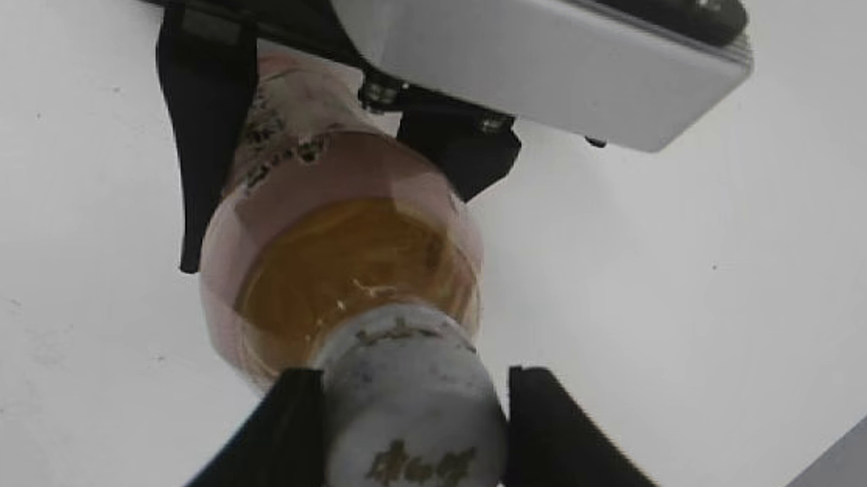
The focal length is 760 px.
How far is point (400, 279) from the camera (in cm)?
13.0
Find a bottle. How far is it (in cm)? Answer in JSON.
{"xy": [340, 257], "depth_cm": 13.0}
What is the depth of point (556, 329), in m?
0.392
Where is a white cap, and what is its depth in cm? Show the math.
Location: (416, 436)
Edges: (326, 425), (501, 411)
Apparent span = √((501 − 326)² + (425 − 411)²) = 176 px
True span ≈ 2.5 cm
Distance = focal length × true span / apparent span = 760 × 2.5 / 176 = 10.8 cm
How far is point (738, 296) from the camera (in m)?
0.426
